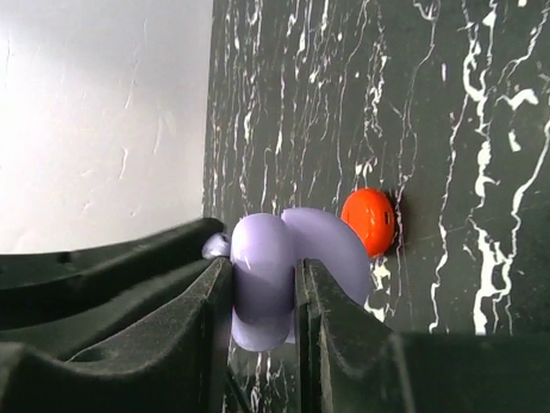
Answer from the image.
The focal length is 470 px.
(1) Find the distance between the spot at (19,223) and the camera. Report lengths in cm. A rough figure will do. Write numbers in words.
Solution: eighty-three centimetres
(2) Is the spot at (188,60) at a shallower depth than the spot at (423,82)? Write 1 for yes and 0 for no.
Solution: 0
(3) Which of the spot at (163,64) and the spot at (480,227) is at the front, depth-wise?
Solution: the spot at (480,227)
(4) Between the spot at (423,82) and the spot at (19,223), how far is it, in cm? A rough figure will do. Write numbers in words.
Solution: seventy-seven centimetres
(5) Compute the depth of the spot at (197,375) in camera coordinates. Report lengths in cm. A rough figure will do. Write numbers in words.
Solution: eight centimetres
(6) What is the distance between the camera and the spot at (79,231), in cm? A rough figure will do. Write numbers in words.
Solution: eighty-seven centimetres
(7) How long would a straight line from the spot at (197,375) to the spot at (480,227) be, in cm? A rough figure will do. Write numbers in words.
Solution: twenty centimetres
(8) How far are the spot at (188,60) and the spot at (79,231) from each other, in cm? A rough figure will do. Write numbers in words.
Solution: thirty-seven centimetres
